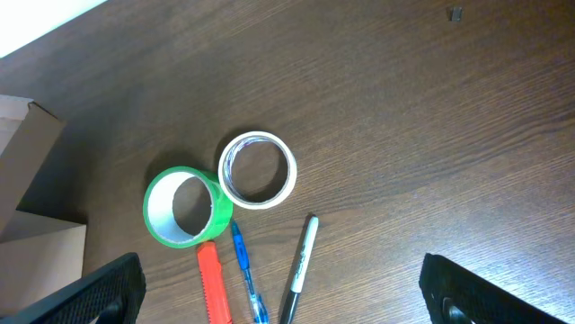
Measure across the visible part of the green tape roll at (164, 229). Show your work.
Actual size: about 8.8 cm
Opposite edges: (173, 167), (199, 242)
Apparent size = sqrt((199 - 173)^2 + (242 - 167)^2) = 79 px
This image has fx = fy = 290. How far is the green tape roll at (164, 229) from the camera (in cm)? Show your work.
Depth = focal length * actual size / apparent size = 290 * 8.8 / 79 = 32.3 cm
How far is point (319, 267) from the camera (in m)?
0.335
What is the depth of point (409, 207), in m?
0.326
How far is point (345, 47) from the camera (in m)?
0.362
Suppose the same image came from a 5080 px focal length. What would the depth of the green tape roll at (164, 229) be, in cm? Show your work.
Depth = focal length * actual size / apparent size = 5080 * 8.8 / 79 = 565.9 cm
